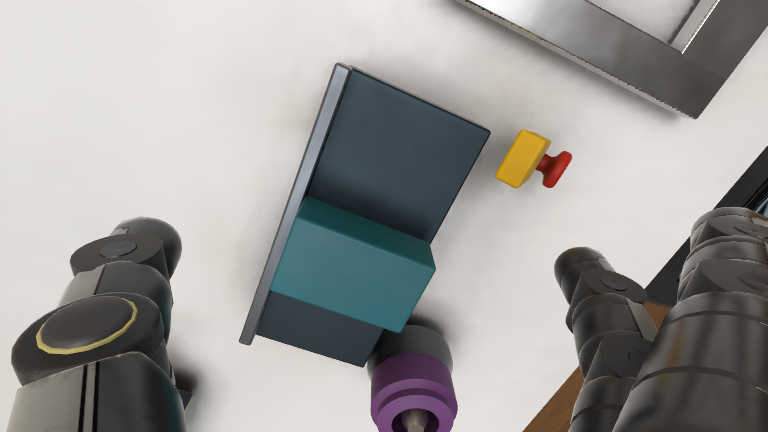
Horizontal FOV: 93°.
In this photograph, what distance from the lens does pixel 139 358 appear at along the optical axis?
8.3cm

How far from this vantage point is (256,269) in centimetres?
31.6

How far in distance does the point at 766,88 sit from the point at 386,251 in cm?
29.4

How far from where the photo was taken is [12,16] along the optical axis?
23.7cm

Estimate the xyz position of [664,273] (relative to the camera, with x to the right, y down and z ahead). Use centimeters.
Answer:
(80.7, 16.5, 105.5)

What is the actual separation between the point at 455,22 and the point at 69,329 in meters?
0.249

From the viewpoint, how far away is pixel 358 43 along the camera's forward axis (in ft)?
0.805

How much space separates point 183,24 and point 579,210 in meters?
0.318

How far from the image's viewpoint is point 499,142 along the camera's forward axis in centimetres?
27.3

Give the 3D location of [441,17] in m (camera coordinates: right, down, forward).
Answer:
(0.038, -0.130, 0.240)

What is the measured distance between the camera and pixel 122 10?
9.31 inches

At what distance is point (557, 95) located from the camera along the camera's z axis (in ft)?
0.853

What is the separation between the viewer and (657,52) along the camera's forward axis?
0.757ft

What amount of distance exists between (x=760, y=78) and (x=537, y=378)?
0.999 ft

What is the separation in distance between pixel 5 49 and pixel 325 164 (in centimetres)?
22.8

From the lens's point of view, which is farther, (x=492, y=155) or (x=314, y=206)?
(x=492, y=155)

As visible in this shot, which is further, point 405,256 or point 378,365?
point 378,365

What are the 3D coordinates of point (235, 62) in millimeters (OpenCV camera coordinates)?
(-101, -104, 249)

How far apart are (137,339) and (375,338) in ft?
0.760

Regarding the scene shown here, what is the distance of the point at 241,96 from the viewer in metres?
0.258

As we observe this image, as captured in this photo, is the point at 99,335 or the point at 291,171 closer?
the point at 99,335

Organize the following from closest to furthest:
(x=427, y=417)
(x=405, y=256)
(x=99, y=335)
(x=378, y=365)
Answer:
(x=99, y=335)
(x=405, y=256)
(x=427, y=417)
(x=378, y=365)

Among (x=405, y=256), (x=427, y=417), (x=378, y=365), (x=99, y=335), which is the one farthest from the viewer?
(x=378, y=365)
